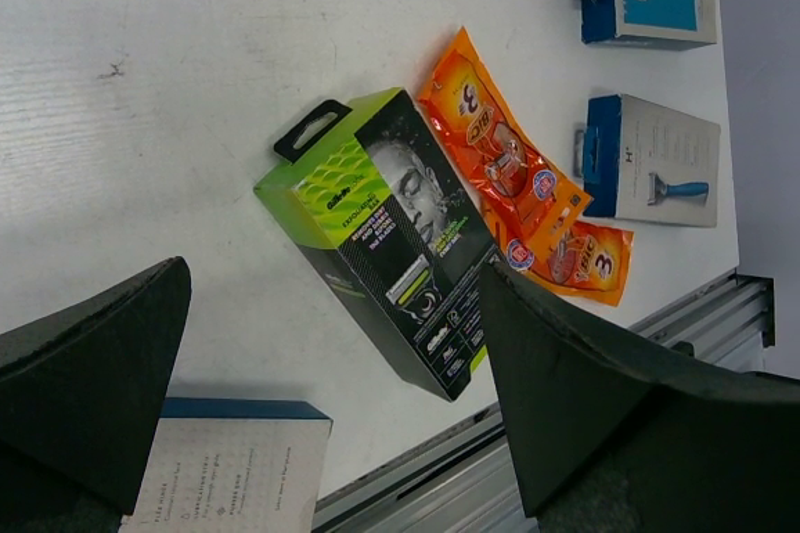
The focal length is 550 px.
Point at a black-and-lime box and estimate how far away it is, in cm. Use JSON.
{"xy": [371, 200], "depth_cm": 31.2}
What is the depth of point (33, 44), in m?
0.267
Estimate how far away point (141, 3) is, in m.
0.294
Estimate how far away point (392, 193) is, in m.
0.320
